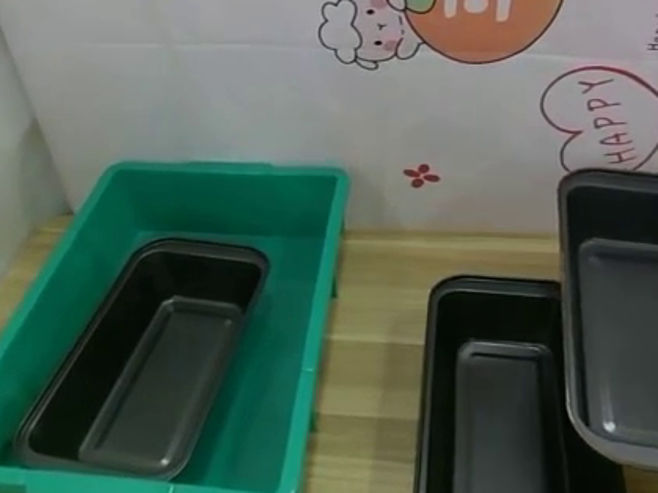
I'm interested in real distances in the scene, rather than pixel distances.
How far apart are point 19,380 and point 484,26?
1.600ft

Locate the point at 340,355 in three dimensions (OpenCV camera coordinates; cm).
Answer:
(0.9, 10.3, 66.3)

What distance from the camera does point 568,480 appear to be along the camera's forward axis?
1.852 ft

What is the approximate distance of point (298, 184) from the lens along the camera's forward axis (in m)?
0.707

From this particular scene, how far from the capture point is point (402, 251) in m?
0.768

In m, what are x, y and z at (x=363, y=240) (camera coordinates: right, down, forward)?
(0.036, -0.008, 0.794)

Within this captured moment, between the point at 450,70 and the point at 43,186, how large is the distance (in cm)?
45.5

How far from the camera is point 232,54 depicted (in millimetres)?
643

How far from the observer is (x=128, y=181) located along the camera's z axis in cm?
72.6

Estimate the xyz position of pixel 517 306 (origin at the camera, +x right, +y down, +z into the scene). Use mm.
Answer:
(166, 57, 674)

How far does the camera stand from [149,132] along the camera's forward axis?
0.724m

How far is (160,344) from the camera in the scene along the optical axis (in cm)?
67.3

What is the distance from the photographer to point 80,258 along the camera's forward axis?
0.674 metres

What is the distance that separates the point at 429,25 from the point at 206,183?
0.273 metres

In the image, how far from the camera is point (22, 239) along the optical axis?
78.5 cm
